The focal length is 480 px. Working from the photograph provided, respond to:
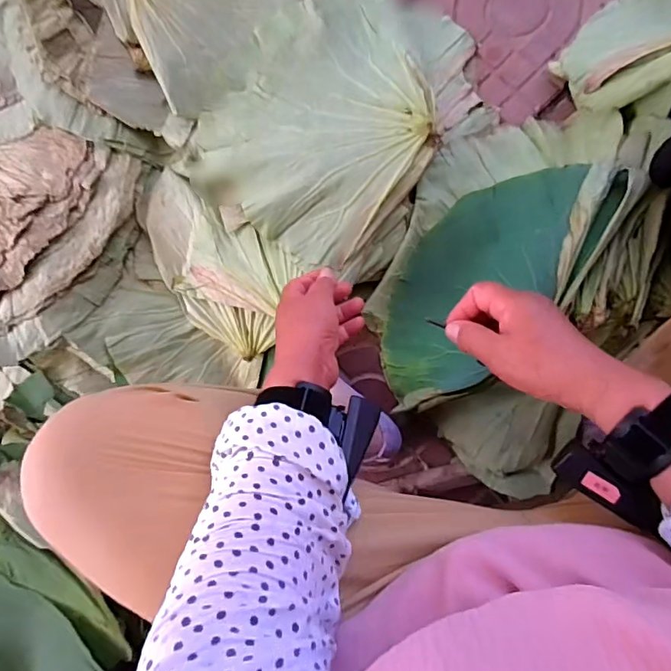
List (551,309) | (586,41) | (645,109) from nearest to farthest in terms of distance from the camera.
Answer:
(551,309), (645,109), (586,41)

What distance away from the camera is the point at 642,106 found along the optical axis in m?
0.66

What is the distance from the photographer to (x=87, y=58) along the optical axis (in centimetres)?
76.8

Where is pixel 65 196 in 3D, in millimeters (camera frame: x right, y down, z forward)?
(-438, -226, 775)

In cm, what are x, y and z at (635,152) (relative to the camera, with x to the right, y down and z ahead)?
(41.5, -25.4, 64.5)

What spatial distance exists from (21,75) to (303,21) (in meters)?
0.48

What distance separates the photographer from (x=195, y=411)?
45.4 cm

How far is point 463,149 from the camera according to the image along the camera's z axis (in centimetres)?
73.5

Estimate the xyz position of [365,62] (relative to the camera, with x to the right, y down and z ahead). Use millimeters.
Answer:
(49, -438, 747)

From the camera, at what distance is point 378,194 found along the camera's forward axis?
2.202 feet

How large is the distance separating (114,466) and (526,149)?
0.70 metres

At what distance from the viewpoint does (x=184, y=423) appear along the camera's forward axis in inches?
17.30

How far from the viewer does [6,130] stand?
81.1 centimetres

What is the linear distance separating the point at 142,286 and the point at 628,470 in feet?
2.41

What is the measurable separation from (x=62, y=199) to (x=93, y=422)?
526 millimetres

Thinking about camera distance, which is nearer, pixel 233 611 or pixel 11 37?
pixel 233 611

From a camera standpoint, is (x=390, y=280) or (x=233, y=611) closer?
(x=233, y=611)

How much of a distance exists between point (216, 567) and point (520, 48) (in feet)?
2.81

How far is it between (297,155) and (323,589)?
0.56m

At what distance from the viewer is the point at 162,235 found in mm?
798

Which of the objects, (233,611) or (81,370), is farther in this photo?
(81,370)

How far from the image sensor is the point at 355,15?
0.78 meters

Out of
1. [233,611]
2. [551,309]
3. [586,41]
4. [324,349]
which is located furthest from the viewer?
[586,41]
